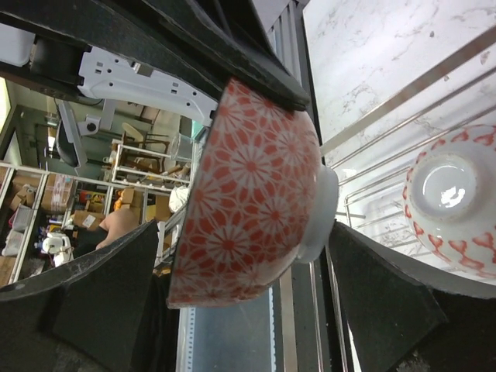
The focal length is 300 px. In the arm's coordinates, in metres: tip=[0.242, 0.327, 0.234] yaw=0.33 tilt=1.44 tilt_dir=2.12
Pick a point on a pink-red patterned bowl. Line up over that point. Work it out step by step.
Pink-red patterned bowl: at (252, 205)
Spot straight below the gripper: (472, 269)
Gap right in the picture ≈ 0.048 m, after correcting for the viewing angle (in raw pixels, the point is left of the landing spot)
Gap up in the picture ≈ -0.010 m, after correcting for the viewing angle (in raw pixels, the point is above the landing spot)
Picture right, in the arm's axes = (cos(yaw), sin(yaw)) = (cos(0.33), sin(0.33)) = (0.946, 0.324)
Picture up, in the arm's axes = (-sin(yaw), cos(yaw)) = (-0.324, 0.946)
Move = gap right · picture right + gap up · picture up = 0.048 · (0.946, 0.324) + (-0.010) · (-0.324, 0.946) = (0.049, 0.006) m
Goal = tip + move = (0.242, 0.327) + (0.049, 0.006) = (0.291, 0.333) m
Distance to move = √(0.049² + 0.006²) = 0.049 m
Lined up before the move (within 0.02 m)? 0.049 ≥ 0.02, so no
